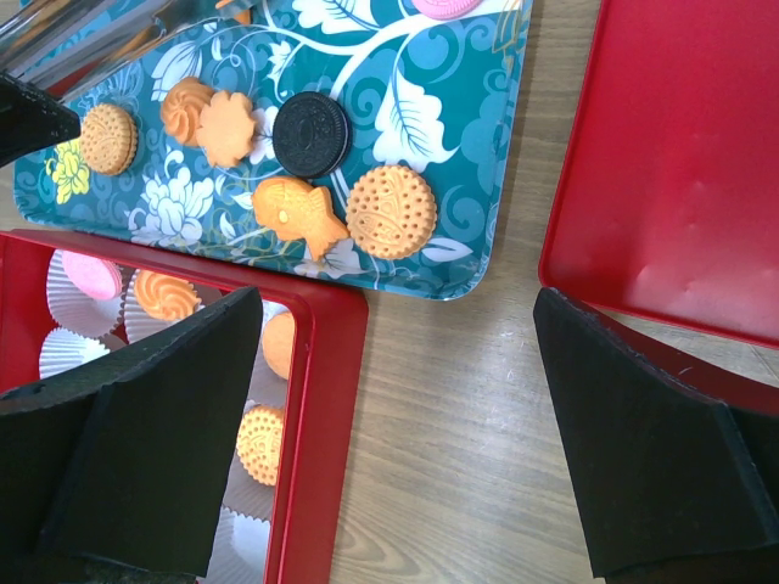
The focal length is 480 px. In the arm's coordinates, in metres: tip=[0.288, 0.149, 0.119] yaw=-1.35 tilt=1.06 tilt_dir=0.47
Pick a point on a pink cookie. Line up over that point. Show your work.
Pink cookie: at (95, 276)
Going straight down, the gripper lands at: (475, 349)
Gap right in the image ≈ -0.261 m
Gap up in the image ≈ 0.052 m
Image right, in the arm's axes = (cos(yaw), sin(yaw)) = (cos(-1.35), sin(-1.35)) = (0.219, -0.976)
Image up, in the arm's axes = (-sin(yaw), cos(yaw)) = (0.976, 0.219)
Move = gap right × image right + gap up × image up = -0.261 × (0.219, -0.976) + 0.052 × (0.976, 0.219) = (-0.006, 0.266) m
Target = tip + move = (0.288, 0.149) + (-0.006, 0.266) = (0.282, 0.415) m
Distance to move = √((-0.006)² + 0.266²) = 0.266 m
Lined up already (within 0.02 m)? 0.266 ≥ 0.02, so no
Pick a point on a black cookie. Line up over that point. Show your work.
Black cookie: at (312, 128)
Going straight down, the gripper lands at: (475, 349)
Gap right in the image ≈ -0.076 m
Gap up in the image ≈ 0.118 m
Image right, in the arm's axes = (cos(yaw), sin(yaw)) = (cos(-1.35), sin(-1.35)) = (0.219, -0.976)
Image up, in the arm's axes = (-sin(yaw), cos(yaw)) = (0.976, 0.219)
Move = gap right × image right + gap up × image up = -0.076 × (0.219, -0.976) + 0.118 × (0.976, 0.219) = (0.099, 0.100) m
Target = tip + move = (0.288, 0.149) + (0.099, 0.100) = (0.387, 0.249) m
Distance to move = √(0.099² + 0.100²) = 0.141 m
Lined up already (within 0.02 m)? 0.141 ≥ 0.02, so no
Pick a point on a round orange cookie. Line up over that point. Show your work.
Round orange cookie: at (391, 212)
Going straight down, the gripper lands at: (475, 349)
Gap right in the image ≈ -0.034 m
Gap up in the image ≈ 0.069 m
Image right, in the arm's axes = (cos(yaw), sin(yaw)) = (cos(-1.35), sin(-1.35)) = (0.219, -0.976)
Image up, in the arm's axes = (-sin(yaw), cos(yaw)) = (0.976, 0.219)
Move = gap right × image right + gap up × image up = -0.034 × (0.219, -0.976) + 0.069 × (0.976, 0.219) = (0.060, 0.048) m
Target = tip + move = (0.288, 0.149) + (0.060, 0.048) = (0.348, 0.197) m
Distance to move = √(0.060² + 0.048²) = 0.077 m
Lined up already (within 0.02 m)? 0.077 ≥ 0.02, so no
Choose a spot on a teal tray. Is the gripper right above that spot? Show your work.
Teal tray: at (426, 88)
Going straight down, the gripper lands at: (475, 349)
Gap right in the image ≈ -0.014 m
Gap up in the image ≈ 0.132 m
Image right, in the arm's axes = (cos(yaw), sin(yaw)) = (cos(-1.35), sin(-1.35)) = (0.219, -0.976)
Image up, in the arm's axes = (-sin(yaw), cos(yaw)) = (0.976, 0.219)
Move = gap right × image right + gap up × image up = -0.014 × (0.219, -0.976) + 0.132 × (0.976, 0.219) = (0.126, 0.043) m
Target = tip + move = (0.288, 0.149) + (0.126, 0.043) = (0.414, 0.192) m
Distance to move = √(0.126² + 0.043²) = 0.133 m
Lined up (within 0.02 m)? 0.133 ≥ 0.02, so no
